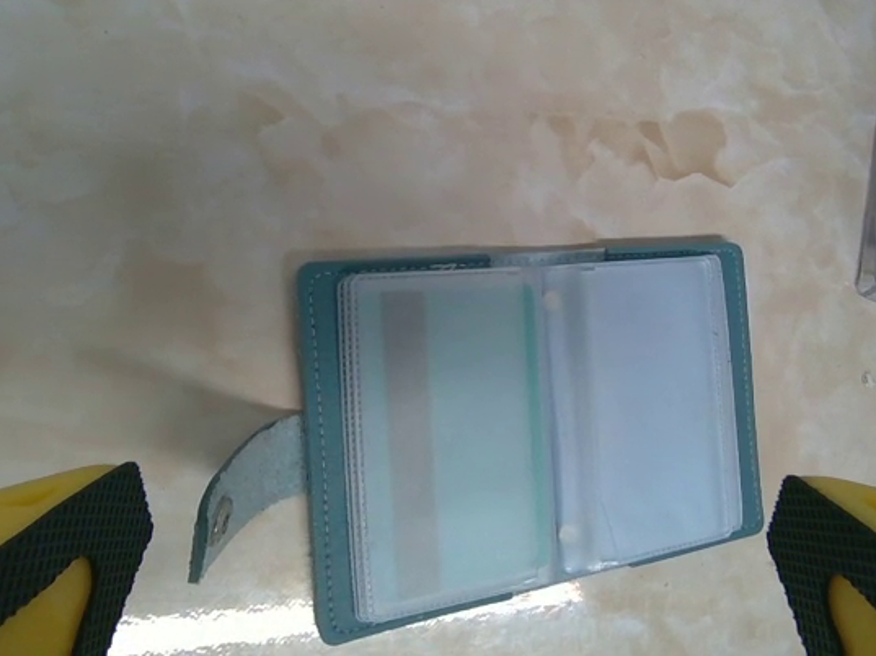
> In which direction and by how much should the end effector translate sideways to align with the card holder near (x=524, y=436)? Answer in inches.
0.7 in to the right or so.
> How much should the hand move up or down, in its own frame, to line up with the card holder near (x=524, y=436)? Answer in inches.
Shift 2.2 in down.
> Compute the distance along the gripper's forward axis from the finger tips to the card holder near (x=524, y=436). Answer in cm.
I'd say 8.1 cm.
